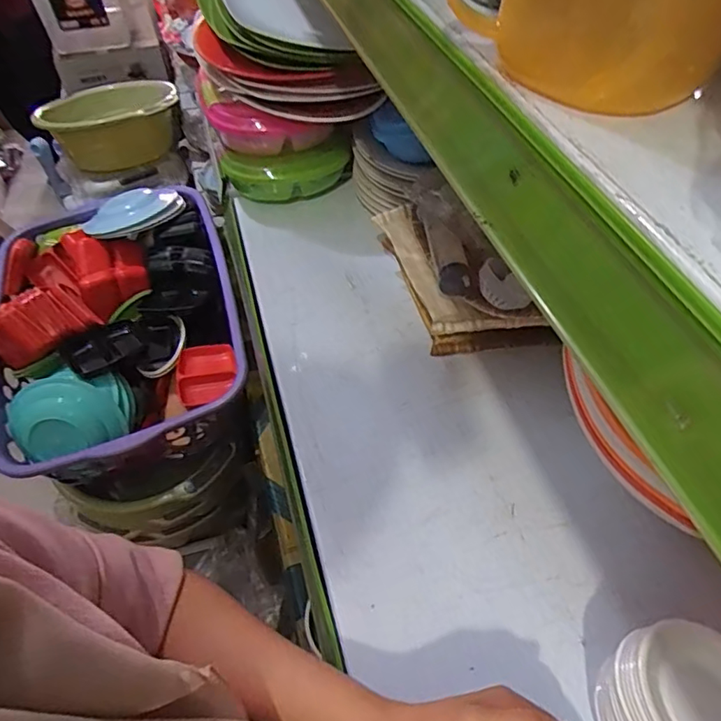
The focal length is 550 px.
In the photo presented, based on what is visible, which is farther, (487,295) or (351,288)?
(351,288)

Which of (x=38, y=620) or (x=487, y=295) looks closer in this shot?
(x=38, y=620)

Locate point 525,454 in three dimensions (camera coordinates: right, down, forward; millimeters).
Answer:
(153, 87, 511)

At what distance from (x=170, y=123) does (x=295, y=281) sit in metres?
0.632

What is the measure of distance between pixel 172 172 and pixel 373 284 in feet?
2.188

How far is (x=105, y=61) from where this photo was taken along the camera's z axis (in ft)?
3.817

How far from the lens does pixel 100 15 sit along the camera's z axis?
109.3cm

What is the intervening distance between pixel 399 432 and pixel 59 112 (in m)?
0.889

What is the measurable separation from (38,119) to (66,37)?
253 millimetres

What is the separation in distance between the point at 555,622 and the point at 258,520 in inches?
19.02

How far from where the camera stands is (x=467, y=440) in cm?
52.1

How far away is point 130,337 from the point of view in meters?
0.737

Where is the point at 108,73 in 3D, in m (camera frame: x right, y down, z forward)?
(-0.530, -0.605, 1.162)

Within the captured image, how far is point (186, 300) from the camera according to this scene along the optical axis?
0.775 meters

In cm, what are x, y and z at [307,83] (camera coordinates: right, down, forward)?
(-5.8, -30.3, 60.4)

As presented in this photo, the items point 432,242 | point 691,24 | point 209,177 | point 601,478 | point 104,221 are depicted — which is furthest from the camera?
point 209,177

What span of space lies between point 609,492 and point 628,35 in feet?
1.258

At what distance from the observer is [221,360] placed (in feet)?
2.423

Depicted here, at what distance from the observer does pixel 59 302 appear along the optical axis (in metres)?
0.711

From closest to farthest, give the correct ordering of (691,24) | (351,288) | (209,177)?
(691,24)
(351,288)
(209,177)

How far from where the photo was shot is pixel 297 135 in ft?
2.146

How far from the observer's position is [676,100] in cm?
20.5

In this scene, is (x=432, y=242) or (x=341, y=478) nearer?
(x=341, y=478)
